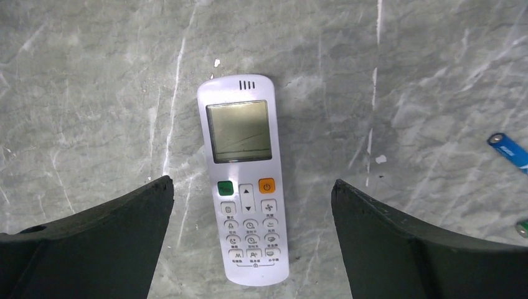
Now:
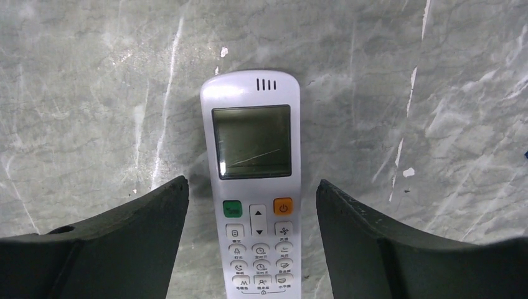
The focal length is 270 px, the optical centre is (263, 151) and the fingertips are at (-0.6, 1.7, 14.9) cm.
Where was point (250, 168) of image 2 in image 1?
[238, 153]
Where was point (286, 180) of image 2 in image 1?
[268, 163]
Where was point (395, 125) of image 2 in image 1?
[363, 117]
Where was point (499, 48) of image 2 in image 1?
[446, 49]
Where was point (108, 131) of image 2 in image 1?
[129, 129]
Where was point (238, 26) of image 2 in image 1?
[226, 42]
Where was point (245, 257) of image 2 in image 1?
[237, 232]
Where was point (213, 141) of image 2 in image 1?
[208, 132]
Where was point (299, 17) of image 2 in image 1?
[274, 33]
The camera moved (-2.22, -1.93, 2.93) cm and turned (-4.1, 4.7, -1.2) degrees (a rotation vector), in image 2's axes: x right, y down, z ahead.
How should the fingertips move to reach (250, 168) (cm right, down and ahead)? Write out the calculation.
Same point in image 1: (238, 153)
Lens distortion: small
Corrected for the turn = (238, 153) rotated by (4.1, -4.7, 1.2) degrees = (216, 133)
Shift in y = 133 - 168 = -35 px
Pixels from centre = 133 - 151 = -18 px
Depth = (focal length * move down - pixels from centre * move ahead) / shift = (270 * (-1.93) - (-18) * 2.93) / (-35) = (-521.1 - (-52.74)) / (-35) = -468.36 / (-35) = 13.4 cm
Right of the camera = (x - centre x) * depth / focal length = (250 - 263) * 13.4 / 270 = -0.6 cm
Down from the camera = (y - centre y) * depth / focal length = (168 - 151) * 13.4 / 270 = 0.8 cm
Offset = (right, down, depth) - fingertips = (-0.6, 0.8, 13.4) - (-0.6, 1.7, 14.9) = (0.0, -0.9, -1.5) cm
Is that point where the fingertips would close? maybe
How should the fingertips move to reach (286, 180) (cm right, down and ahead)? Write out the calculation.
Same point in image 1: (268, 163)
Lens distortion: small
Corrected for the turn = (268, 163) rotated by (4.1, -4.7, 1.2) degrees = (246, 144)
Shift in x = 246 - 286 = -40 px
Pixels from centre = 246 - 263 = -17 px
Depth = (focal length * move right - pixels from centre * move ahead) / shift = (270 * (-2.22) - (-17) * 2.93) / (-40) = (-599.4 - (-49.81)) / (-40) = -549.59 / (-40) = 13.7 cm
Right of the camera = (x - centre x) * depth / focal length = (286 - 263) * 13.7 / 270 = 1.2 cm
Down from the camera = (y - centre y) * depth / focal length = (180 - 151) * 13.7 / 270 = 1.5 cm
Offset = (right, down, depth) - fingertips = (1.2, 1.5, 13.7) - (-0.6, 1.7, 14.9) = (1.8, -0.2, -1.2) cm
Is that point where the fingertips would close? maybe
